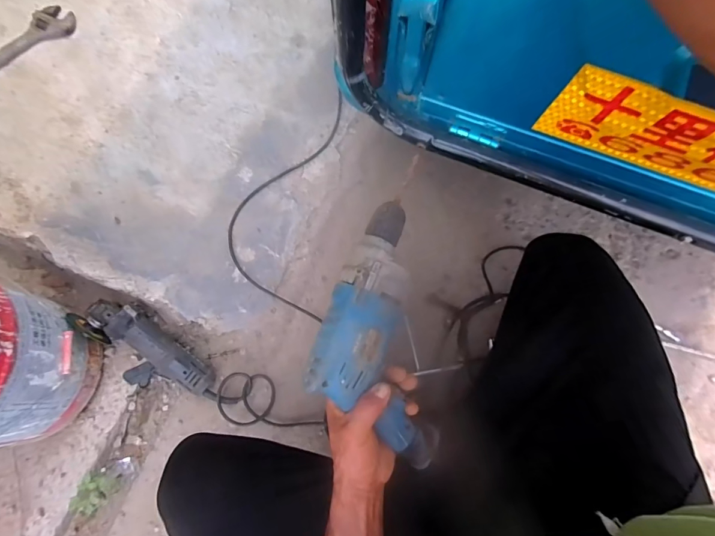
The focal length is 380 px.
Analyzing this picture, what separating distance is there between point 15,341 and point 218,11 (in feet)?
2.63

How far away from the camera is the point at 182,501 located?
46.5cm

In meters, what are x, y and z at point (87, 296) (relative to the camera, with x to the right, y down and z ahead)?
(-0.588, 0.061, 0.783)

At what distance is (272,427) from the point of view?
29.12 inches

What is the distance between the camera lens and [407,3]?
0.31 m

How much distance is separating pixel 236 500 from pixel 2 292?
487mm

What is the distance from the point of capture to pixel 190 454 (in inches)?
19.03

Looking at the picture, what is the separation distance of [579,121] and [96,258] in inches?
33.36

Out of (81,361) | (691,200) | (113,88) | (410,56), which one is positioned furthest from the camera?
(113,88)

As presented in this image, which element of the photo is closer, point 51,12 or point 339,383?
point 339,383

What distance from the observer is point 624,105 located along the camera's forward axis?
35.5 cm

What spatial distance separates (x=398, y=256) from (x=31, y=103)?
0.85 m

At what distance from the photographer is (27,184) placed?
734mm

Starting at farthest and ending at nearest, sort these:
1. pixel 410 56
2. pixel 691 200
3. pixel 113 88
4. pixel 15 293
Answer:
pixel 113 88
pixel 15 293
pixel 691 200
pixel 410 56

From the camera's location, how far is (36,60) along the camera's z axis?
766 millimetres

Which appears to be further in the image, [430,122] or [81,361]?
[81,361]

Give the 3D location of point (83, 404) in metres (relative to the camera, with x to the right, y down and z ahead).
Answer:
(-0.564, 0.280, 0.741)

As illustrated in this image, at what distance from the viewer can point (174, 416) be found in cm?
77.4

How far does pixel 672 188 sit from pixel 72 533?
45.57 inches

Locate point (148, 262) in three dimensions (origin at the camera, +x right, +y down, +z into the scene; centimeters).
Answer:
(-43.0, -1.1, 74.4)

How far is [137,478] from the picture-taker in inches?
29.16

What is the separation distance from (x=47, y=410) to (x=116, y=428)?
16.4cm

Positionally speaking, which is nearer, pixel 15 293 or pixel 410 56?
pixel 410 56
